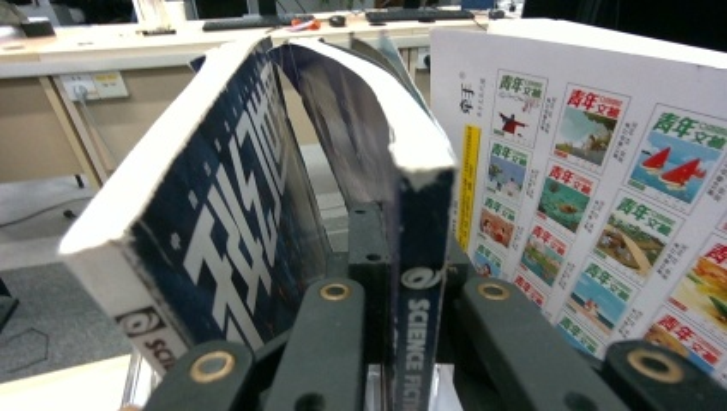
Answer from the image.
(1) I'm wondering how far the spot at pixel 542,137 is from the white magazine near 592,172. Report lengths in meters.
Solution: 0.027 meters
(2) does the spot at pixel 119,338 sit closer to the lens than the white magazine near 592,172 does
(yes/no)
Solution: no
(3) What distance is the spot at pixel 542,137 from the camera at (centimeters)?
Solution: 17.3 centimeters
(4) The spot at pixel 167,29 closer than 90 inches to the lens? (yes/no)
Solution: yes
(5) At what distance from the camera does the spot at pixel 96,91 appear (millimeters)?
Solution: 1175 millimeters
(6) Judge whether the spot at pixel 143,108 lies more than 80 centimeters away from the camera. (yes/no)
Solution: yes
